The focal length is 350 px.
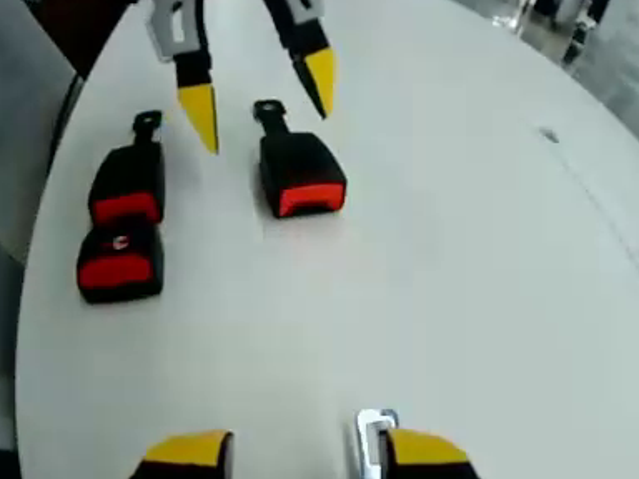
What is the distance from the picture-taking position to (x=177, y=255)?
0.208 metres

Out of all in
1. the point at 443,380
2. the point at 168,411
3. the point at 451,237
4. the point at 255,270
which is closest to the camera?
the point at 168,411

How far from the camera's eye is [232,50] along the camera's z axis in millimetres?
421

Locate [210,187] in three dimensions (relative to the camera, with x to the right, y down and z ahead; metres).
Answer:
(-0.079, -0.040, 0.248)

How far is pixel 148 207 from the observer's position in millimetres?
203

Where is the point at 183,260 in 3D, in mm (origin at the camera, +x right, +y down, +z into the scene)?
(-84, 12, 207)

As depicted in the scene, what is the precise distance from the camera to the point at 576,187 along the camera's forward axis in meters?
0.355

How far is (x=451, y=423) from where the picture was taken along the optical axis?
0.167 metres

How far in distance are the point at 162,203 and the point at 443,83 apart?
41.3cm

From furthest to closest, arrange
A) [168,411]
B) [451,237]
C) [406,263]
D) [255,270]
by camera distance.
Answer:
1. [451,237]
2. [406,263]
3. [255,270]
4. [168,411]

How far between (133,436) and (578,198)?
18.79 inches

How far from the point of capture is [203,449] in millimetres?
81

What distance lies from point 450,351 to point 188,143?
256 mm

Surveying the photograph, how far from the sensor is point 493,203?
29.0 cm

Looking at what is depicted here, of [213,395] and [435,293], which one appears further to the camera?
[435,293]

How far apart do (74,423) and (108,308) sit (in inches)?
2.83

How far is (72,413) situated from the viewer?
136 millimetres

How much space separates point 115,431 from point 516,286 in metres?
0.279

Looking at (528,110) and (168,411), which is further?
(528,110)

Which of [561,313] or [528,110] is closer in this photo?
[561,313]

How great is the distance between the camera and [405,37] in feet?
1.877

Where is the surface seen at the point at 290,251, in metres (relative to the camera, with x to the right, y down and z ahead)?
(-0.018, 0.008, 0.222)

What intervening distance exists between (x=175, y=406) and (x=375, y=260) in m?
0.150
